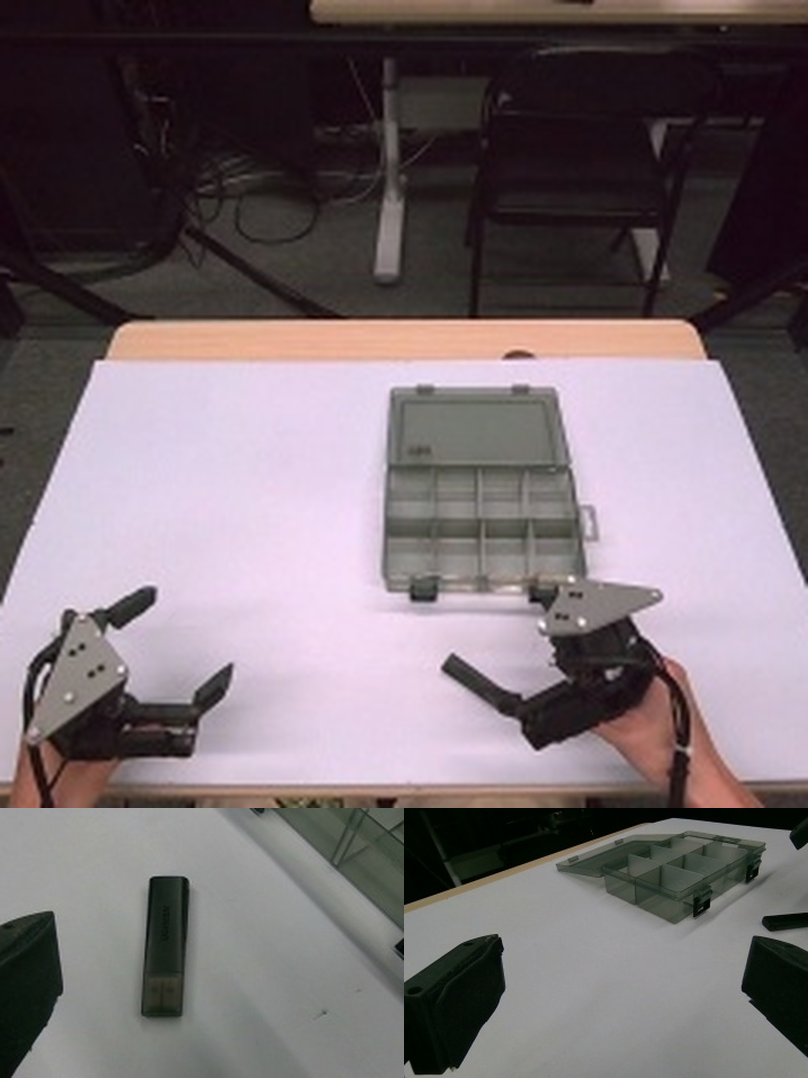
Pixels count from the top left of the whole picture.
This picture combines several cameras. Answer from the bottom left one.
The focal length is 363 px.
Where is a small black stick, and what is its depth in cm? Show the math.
Position in the image: (165, 945)
Edge pixels: (161, 1014), (169, 876)
Size in the image = √((169 − 161)² + (1014 − 876)²) = 138 px
True size ≈ 6.0 cm
Distance from the camera = focal length × true size / size in the image = 363 × 6.0 / 138 = 15.8 cm
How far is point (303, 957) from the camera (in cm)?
15.6
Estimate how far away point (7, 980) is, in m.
0.06
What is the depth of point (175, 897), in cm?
16.0
